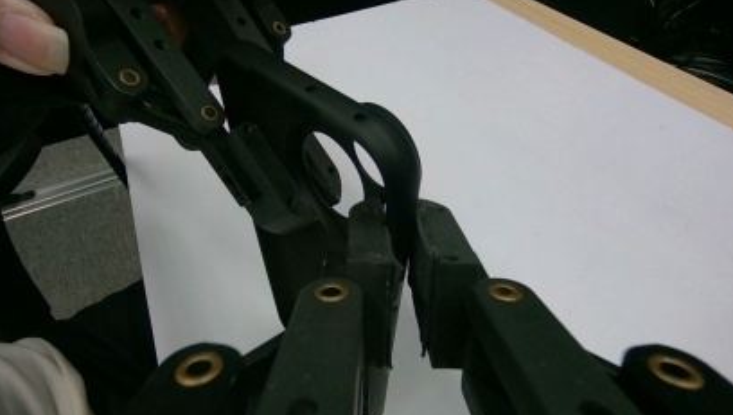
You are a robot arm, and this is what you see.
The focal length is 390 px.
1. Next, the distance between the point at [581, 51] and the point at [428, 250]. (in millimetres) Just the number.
485
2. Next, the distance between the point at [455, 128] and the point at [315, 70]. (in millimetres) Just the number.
178
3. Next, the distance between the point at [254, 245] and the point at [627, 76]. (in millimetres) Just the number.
419
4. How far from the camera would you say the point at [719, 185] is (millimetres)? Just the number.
309
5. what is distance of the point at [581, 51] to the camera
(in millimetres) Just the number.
454
